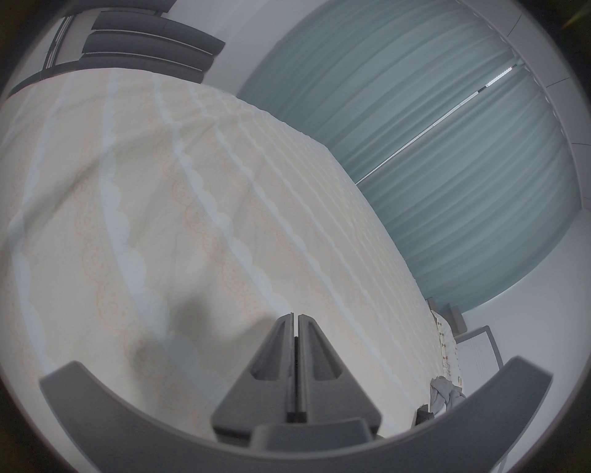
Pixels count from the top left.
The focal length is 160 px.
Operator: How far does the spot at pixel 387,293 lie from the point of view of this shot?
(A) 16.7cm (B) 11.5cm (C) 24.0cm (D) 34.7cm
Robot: (D)
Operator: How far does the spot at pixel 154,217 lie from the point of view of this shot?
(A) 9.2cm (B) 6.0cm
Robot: (A)
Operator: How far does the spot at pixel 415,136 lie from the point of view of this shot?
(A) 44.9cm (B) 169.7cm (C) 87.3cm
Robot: (C)
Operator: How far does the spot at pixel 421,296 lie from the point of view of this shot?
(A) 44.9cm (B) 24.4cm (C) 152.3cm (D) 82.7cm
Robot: (D)
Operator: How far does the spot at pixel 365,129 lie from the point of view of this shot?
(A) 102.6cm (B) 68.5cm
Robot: (A)
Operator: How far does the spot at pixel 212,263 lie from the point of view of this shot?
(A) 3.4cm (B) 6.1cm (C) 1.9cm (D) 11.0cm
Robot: (D)
